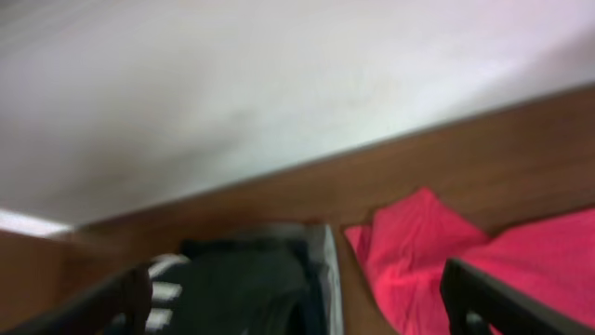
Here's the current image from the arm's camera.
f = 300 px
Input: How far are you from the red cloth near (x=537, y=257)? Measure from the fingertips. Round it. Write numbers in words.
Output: forty-two centimetres
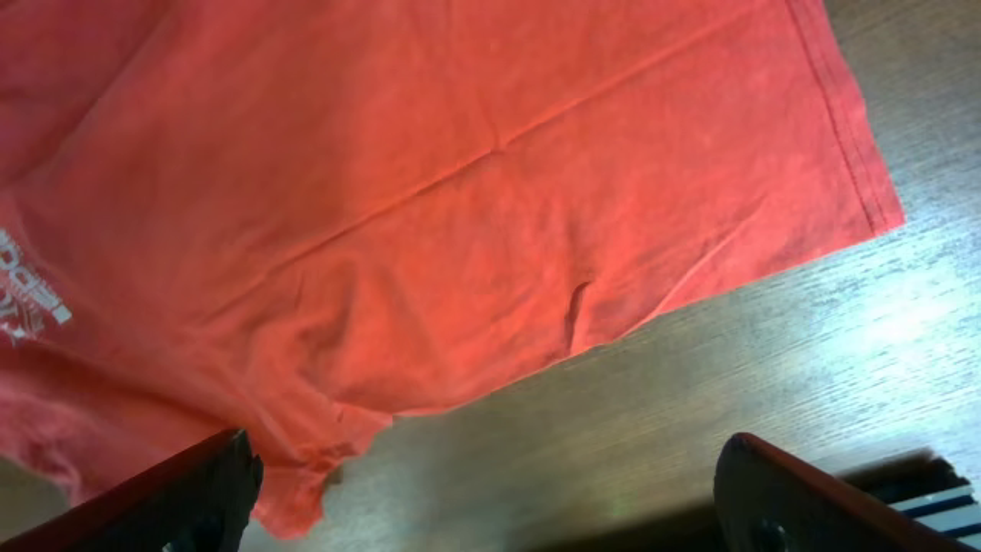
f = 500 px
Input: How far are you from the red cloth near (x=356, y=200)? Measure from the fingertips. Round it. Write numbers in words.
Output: twenty-four centimetres
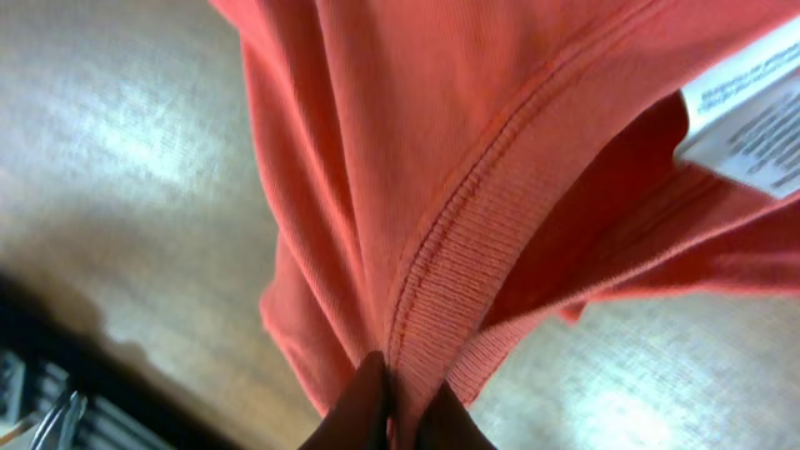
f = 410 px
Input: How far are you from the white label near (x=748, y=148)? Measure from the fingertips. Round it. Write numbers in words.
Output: ten centimetres
